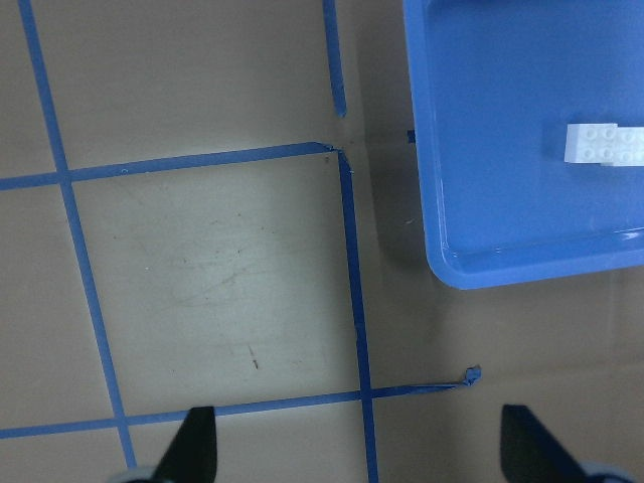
The alignment correction needed for the blue tray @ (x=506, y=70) in the gripper's own frame is 0.14 m to the right and 0.17 m up.
In camera coordinates, the blue tray has a depth of 0.39 m.
